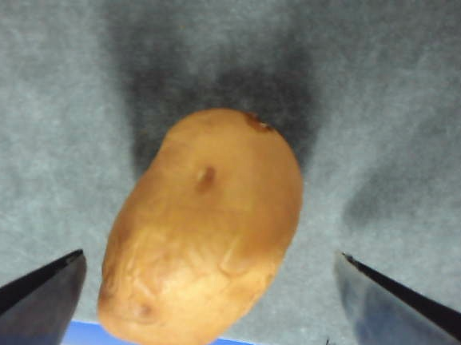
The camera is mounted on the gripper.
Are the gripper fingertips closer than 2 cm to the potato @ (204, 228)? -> No.
